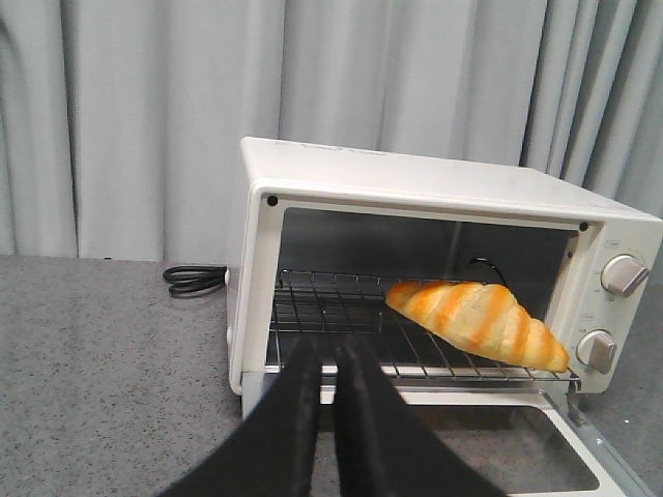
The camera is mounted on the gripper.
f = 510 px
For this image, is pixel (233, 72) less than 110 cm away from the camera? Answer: Yes
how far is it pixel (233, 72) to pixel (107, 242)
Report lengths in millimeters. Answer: 278 mm
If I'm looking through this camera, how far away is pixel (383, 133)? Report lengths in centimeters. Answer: 75.7 cm
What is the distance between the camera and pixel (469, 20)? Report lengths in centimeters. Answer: 67.7 cm
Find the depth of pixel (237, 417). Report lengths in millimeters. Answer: 427 mm
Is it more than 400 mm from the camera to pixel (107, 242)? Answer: Yes
